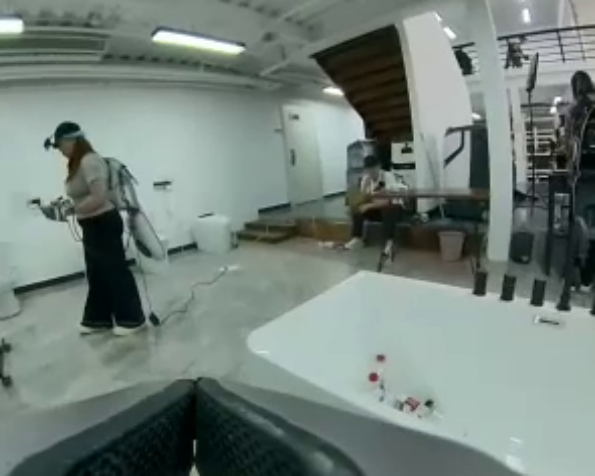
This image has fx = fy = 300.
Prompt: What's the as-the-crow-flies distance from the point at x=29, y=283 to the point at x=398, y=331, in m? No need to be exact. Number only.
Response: 3.8

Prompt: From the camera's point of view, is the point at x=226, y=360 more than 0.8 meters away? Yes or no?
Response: yes

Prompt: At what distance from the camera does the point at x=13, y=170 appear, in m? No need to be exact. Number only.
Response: 2.4

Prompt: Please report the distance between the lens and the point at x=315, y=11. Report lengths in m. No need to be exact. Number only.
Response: 3.4

